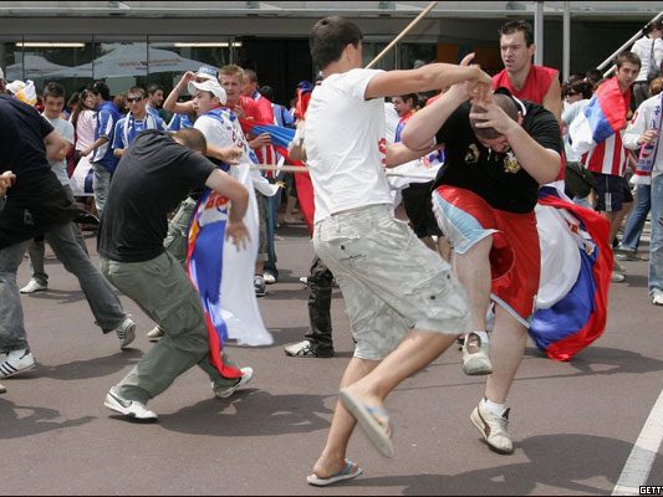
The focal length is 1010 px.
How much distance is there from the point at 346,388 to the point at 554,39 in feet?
64.5

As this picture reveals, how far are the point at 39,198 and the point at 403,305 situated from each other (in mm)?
3490

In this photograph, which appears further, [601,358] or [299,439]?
[601,358]

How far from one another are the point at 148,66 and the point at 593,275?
1572cm

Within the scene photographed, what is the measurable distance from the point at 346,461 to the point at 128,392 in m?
1.52

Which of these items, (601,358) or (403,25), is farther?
(403,25)

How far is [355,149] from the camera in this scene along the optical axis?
4301 millimetres

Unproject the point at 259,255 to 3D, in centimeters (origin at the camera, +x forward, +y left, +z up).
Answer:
(956, 68, -6)

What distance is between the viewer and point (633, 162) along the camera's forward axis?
11.1 meters

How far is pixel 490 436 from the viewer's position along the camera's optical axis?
4995 mm

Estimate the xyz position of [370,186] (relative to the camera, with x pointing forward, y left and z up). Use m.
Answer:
(4.30, -0.16, 0.26)

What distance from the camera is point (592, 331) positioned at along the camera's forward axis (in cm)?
664

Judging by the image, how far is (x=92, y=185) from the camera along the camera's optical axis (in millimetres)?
13185

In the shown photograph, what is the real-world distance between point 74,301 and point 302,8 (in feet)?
37.3

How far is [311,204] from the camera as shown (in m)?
7.13

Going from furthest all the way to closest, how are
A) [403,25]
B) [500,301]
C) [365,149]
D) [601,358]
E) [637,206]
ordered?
[403,25]
[637,206]
[601,358]
[500,301]
[365,149]

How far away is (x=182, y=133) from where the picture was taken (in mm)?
5744

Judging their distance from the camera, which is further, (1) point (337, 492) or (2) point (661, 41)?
(2) point (661, 41)

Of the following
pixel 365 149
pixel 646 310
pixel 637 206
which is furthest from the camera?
pixel 637 206

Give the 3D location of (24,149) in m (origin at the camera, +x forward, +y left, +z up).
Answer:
(6.75, 2.04, 0.66)

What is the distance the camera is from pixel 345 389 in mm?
4113

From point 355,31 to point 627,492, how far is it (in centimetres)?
235

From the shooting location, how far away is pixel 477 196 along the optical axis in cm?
510
